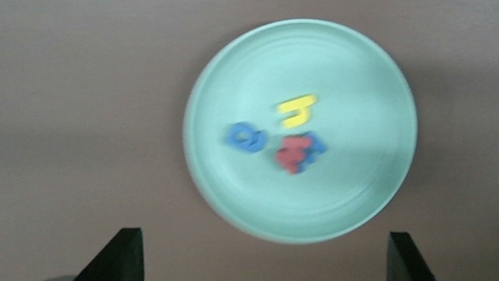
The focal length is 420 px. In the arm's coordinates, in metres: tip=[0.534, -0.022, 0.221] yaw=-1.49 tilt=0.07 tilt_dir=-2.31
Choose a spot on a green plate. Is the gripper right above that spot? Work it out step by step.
Green plate: pixel (364, 119)
Spot straight below the gripper: (269, 129)
Gap right in the picture ≈ 0.088 m
Gap up in the picture ≈ 0.007 m
Picture right, in the arm's axes = (cos(yaw), sin(yaw)) = (cos(-1.49), sin(-1.49)) = (0.081, -0.997)
Picture up, in the arm's axes = (-sin(yaw), cos(yaw)) = (0.997, 0.081)
Move = gap right · picture right + gap up · picture up = 0.088 · (0.081, -0.997) + 0.007 · (0.997, 0.081) = (0.014, -0.087) m
New position = tip + move = (0.534, -0.022) + (0.014, -0.087) = (0.548, -0.109) m
Length of the move = √(0.014² + (-0.087)²) = 0.088 m
Lined up (within 0.02 m)? 0.088 ≥ 0.02, so no
